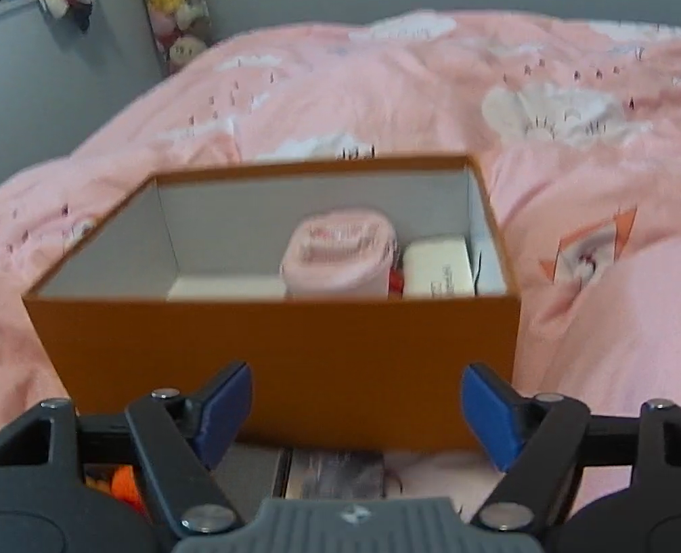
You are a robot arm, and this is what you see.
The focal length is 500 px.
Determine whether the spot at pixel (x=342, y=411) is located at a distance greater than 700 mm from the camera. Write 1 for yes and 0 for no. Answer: 0
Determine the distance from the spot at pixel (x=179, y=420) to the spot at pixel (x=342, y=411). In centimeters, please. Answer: 19.1
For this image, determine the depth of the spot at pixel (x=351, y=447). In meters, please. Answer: 0.298
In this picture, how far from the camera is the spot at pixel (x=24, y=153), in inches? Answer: 57.1
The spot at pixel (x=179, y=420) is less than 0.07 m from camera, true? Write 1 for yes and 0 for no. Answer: 0
